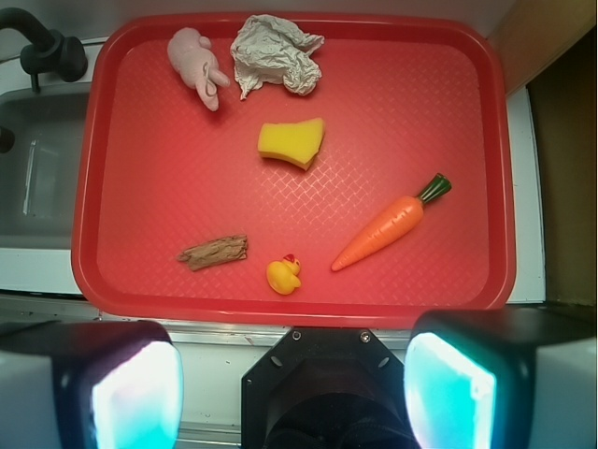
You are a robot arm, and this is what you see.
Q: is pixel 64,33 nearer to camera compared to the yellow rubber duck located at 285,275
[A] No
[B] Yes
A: A
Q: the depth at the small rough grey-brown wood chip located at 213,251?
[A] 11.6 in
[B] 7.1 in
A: A
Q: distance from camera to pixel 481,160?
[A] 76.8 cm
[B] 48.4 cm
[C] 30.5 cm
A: C
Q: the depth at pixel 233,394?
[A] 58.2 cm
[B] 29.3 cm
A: B
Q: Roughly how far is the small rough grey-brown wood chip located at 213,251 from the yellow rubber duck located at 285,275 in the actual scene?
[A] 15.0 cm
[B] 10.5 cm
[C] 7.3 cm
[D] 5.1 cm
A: C
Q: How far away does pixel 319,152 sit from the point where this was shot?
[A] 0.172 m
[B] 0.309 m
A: B
